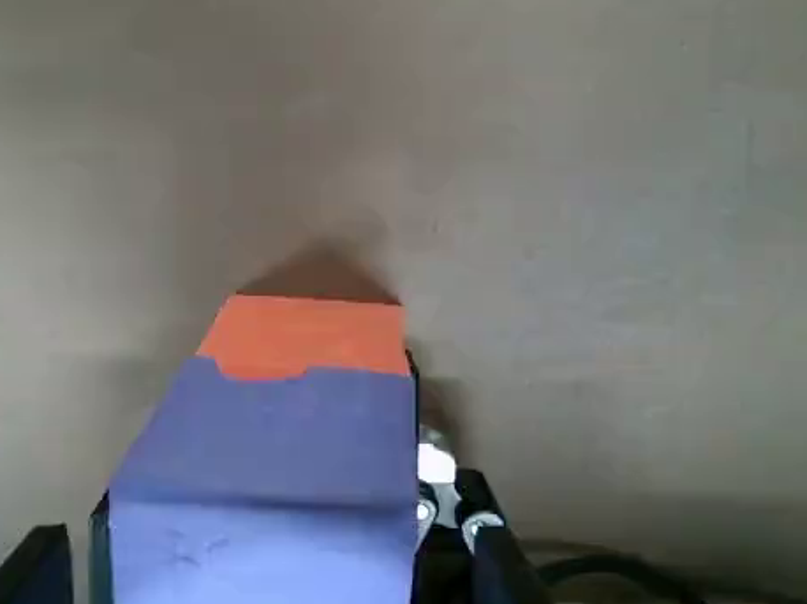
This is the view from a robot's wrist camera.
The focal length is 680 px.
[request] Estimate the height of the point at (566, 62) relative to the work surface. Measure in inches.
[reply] Its height is 0.0 inches.
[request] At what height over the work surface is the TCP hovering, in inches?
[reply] I'd estimate 3.6 inches.
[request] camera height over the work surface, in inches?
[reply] The camera is at 8.6 inches.
